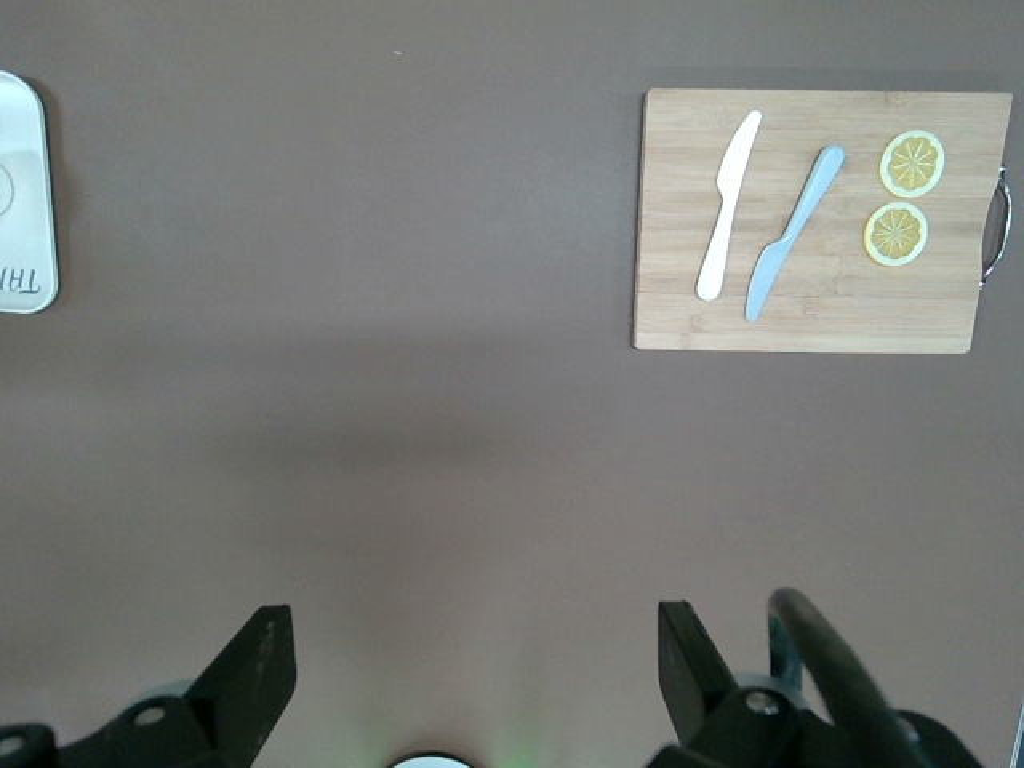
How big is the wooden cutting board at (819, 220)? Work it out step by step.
Real size ≈ 32.5 cm
Opposite edges: (638, 218), (984, 223)
Apparent size = √((984 − 638)² + (223 − 218)²) = 346 px
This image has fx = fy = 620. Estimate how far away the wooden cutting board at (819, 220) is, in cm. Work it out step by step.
Depth = focal length × real size ÷ apparent size = 620 × 32.5 ÷ 346 = 58.2 cm
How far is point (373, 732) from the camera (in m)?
0.700
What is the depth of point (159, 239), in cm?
59.9
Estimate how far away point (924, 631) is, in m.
0.666
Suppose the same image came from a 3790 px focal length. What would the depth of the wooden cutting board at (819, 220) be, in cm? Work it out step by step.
Depth = focal length × real size ÷ apparent size = 3790 × 32.5 ÷ 346 = 356.0 cm
